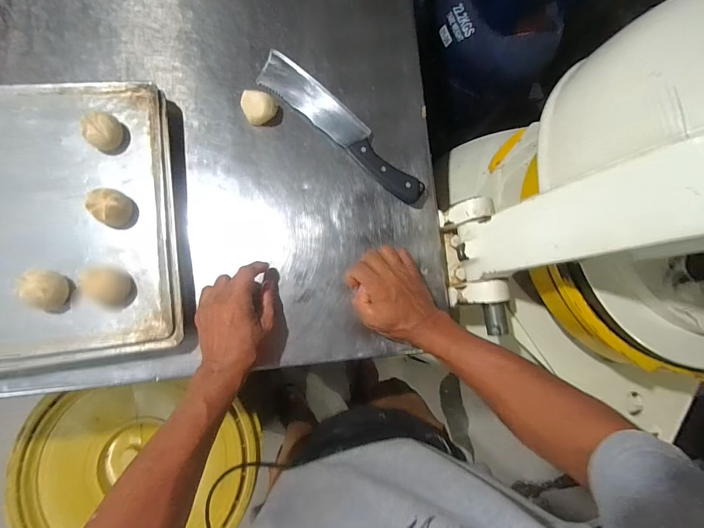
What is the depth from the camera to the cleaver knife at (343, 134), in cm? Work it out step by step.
Edge pixels: (264, 64), (423, 194)
Physical span across the view ≈ 29.7 cm
Span in the image = √((423 - 264)² + (194 - 64)²) = 205 px
Focal length ≈ 350 px
Depth = focal length · physical span / span in the image = 350 · 29.7 / 205 = 50.7 cm
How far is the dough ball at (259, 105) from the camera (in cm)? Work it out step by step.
Edge pixels: (240, 106), (278, 106)
Physical span across the view ≈ 5.4 cm
Span in the image = 278 - 240 = 38 px
Depth = focal length · physical span / span in the image = 350 · 5.4 / 38 = 49.7 cm
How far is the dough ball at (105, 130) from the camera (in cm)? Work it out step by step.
Edge pixels: (81, 132), (125, 132)
Physical span across the view ≈ 5.4 cm
Span in the image = 125 - 81 = 44 px
Depth = focal length · physical span / span in the image = 350 · 5.4 / 44 = 43.0 cm
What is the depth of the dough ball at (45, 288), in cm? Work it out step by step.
Edge pixels: (17, 290), (72, 290)
Physical span across the view ≈ 6.3 cm
Span in the image = 72 - 17 = 55 px
Depth = focal length · physical span / span in the image = 350 · 6.3 / 55 = 40.1 cm
